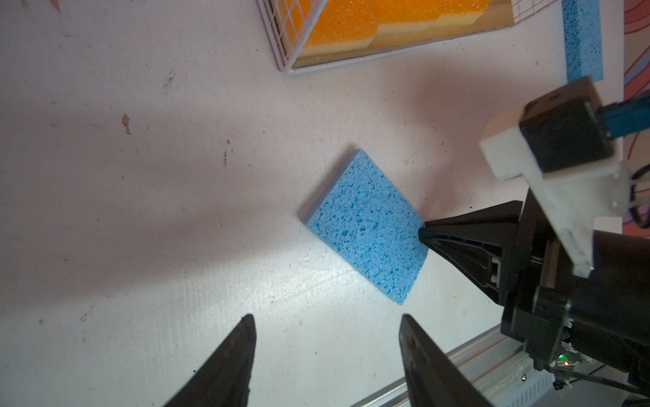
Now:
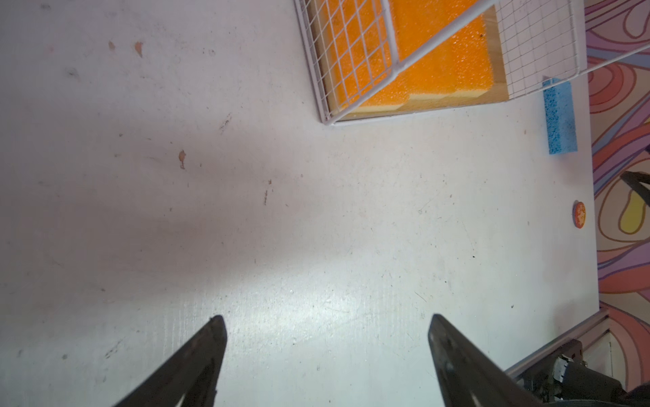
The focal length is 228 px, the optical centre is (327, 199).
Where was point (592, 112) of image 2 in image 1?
[627, 32]
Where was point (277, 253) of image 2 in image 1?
[245, 215]
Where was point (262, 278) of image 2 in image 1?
[232, 241]
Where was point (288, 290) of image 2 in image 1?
[261, 251]
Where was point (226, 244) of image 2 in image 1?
[188, 209]
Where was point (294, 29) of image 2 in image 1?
out of view
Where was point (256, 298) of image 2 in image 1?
[227, 261]
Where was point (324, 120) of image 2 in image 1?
[282, 67]
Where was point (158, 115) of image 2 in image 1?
[91, 77]
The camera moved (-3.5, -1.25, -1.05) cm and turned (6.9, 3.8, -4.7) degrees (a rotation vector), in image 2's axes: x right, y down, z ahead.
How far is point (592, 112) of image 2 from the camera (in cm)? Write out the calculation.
Match in image 1: (627, 32)
Lens distortion: small, but non-square pixels can throw off triangulation
Depth by eye ≈ 55.3 cm
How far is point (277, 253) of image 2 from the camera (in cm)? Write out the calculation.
Match in image 1: (245, 215)
Lens distortion: small
With the camera's turn undone = (245, 215) rotated by (-6.9, -3.8, 4.7) degrees = (224, 236)
Parallax in x = 224 - 277 = -53 px
Pixels from centre = 224 - 327 = -103 px
Depth = (focal length × move right - pixels from centre × move ahead) / parallax = (228 × (-3.5) - (-103) × (-1.05)) / (-53) = (-798 - 108.15) / (-53) = -906.15 / (-53) = 17.1 cm
